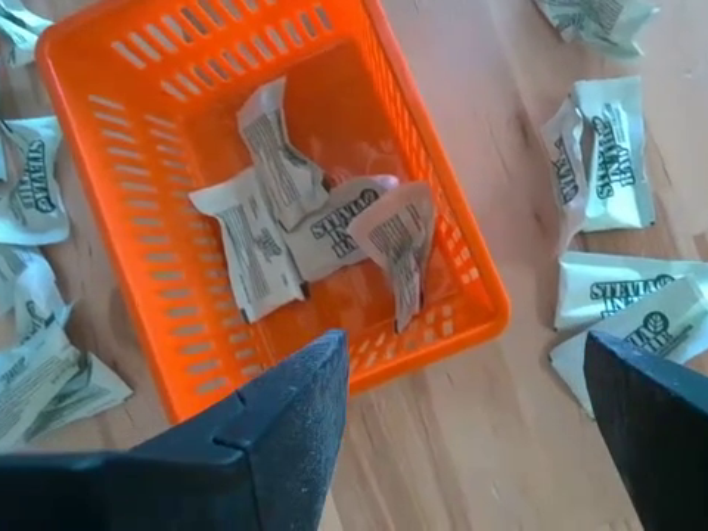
Could the gripper sweep through the whole right half of the photo and hit the part of the orange tray at 157,65?
no

If each half of the frame held a separate inventory, which half's inventory, left or right, would be missing the orange tray at 157,65?
right

